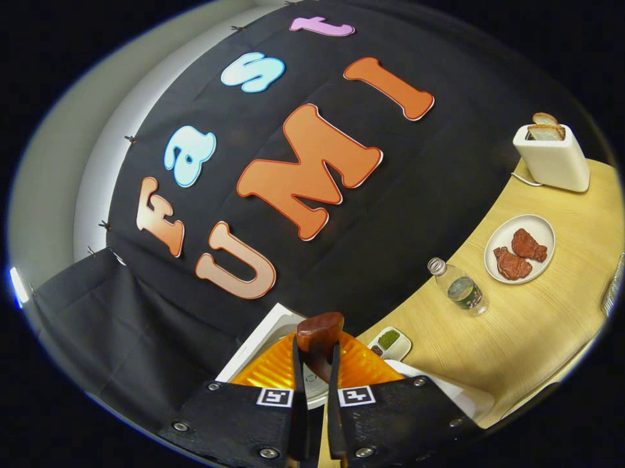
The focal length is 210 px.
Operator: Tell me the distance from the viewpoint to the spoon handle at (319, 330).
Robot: 10.4 cm
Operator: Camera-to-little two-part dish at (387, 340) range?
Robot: 53.7 cm
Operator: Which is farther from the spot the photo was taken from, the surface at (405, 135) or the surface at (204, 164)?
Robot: The surface at (204, 164)
